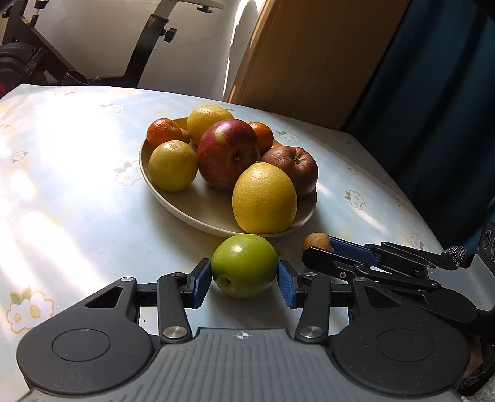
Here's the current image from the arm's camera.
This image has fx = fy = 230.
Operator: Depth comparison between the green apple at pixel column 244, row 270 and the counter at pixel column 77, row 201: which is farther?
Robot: the counter
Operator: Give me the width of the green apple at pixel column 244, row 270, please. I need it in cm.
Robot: 4 cm
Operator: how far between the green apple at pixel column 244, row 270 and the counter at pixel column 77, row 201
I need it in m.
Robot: 0.16 m
